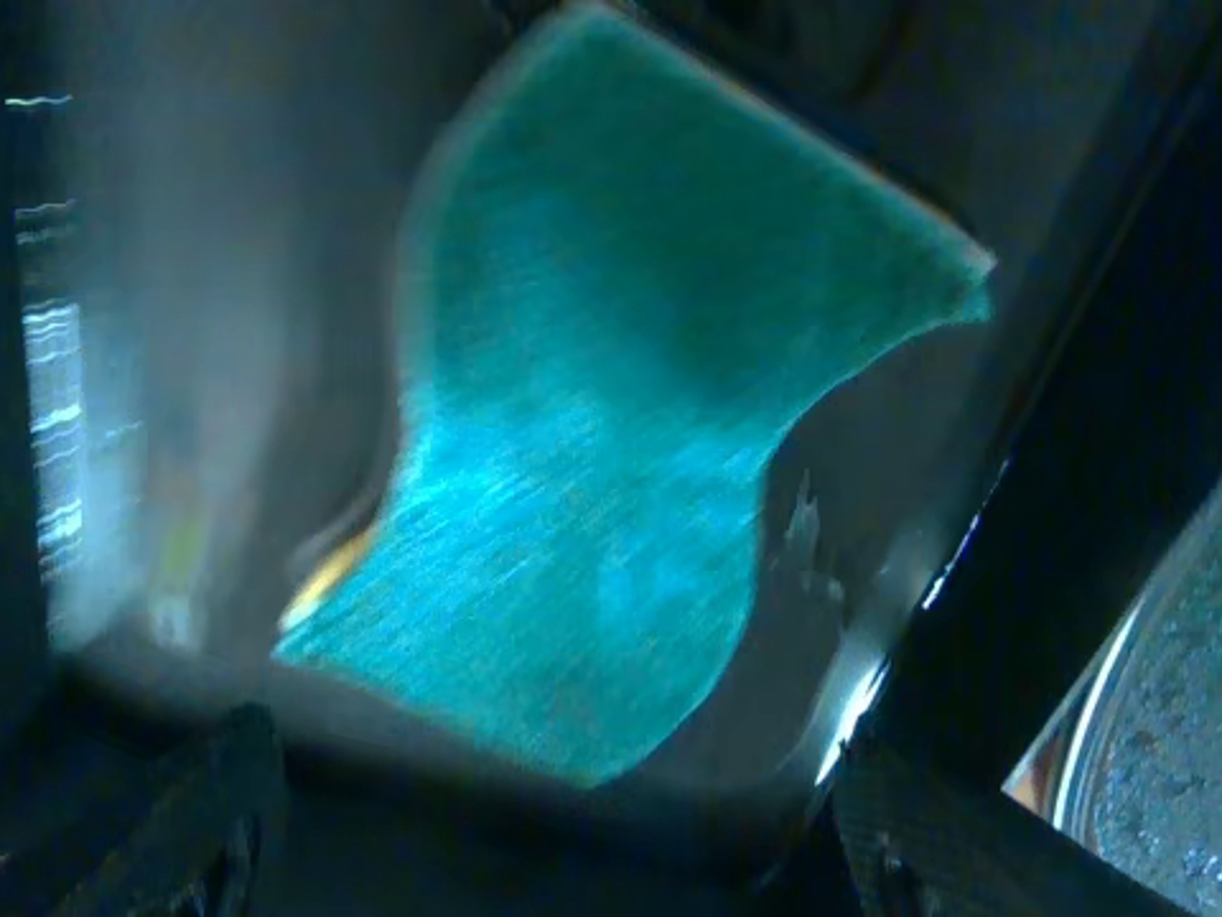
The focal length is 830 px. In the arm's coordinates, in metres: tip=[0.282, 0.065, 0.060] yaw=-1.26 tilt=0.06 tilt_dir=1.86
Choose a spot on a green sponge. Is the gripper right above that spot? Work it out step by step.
Green sponge: pixel (670, 266)
Spot straight below the gripper: (574, 543)
Error right in the picture ≈ 0.013 m
Error up in the picture ≈ 0.046 m
Picture right, in the arm's axes = (cos(yaw), sin(yaw)) = (cos(-1.26), sin(-1.26)) = (0.306, -0.952)
Picture up, in the arm's axes = (-sin(yaw), cos(yaw)) = (0.952, 0.306)
Move = error right × picture right + error up × picture up = 0.013 × (0.306, -0.952) + 0.046 × (0.952, 0.306) = (0.048, 0.002) m
New position = tip + move = (0.282, 0.065) + (0.048, 0.002) = (0.330, 0.067) m
Length of the move = √(0.048² + 0.002²) = 0.048 m
Lined up (within 0.02 m)? 0.048 ≥ 0.02, so no
